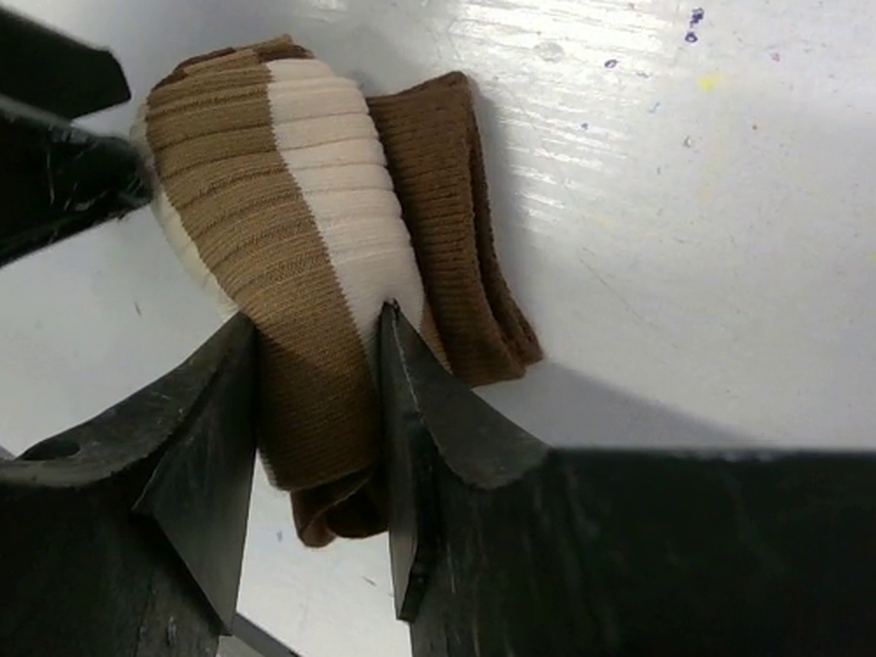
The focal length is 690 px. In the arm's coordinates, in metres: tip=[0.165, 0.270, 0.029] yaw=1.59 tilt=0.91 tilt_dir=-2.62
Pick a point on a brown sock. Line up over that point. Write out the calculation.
Brown sock: at (428, 123)
Going straight down, the gripper lands at: (380, 307)
Gap right in the picture: about 0.018 m
Gap up in the picture: about 0.044 m
Picture right, in the arm's axes = (cos(yaw), sin(yaw)) = (cos(1.59), sin(1.59)) = (-0.019, 1.000)
Picture up, in the arm's axes = (-sin(yaw), cos(yaw)) = (-1.000, -0.019)
Move = gap right * picture right + gap up * picture up = 0.018 * (-0.019, 1.000) + 0.044 * (-1.000, -0.019) = (-0.044, 0.017) m
Target = tip + move = (0.165, 0.270) + (-0.044, 0.017) = (0.121, 0.287) m
Distance to move = sqrt((-0.044)^2 + 0.017^2) = 0.047 m
Lined up to begin with (within 0.02 m)? 0.047 >= 0.02, so no
